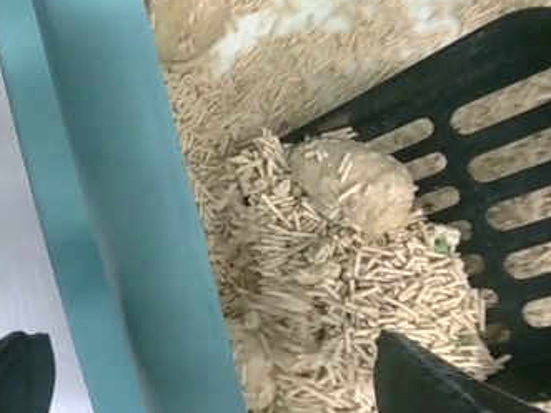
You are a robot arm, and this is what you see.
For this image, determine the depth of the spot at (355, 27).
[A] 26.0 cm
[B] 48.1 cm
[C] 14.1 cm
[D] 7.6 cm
A
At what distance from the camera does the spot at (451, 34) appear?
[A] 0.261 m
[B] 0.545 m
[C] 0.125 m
A
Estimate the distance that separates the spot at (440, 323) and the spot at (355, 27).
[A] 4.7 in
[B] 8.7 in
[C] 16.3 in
A
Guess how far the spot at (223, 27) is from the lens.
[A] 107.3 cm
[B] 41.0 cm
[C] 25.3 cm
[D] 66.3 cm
C
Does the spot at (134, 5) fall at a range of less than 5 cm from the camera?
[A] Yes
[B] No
B
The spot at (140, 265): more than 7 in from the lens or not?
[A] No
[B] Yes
A
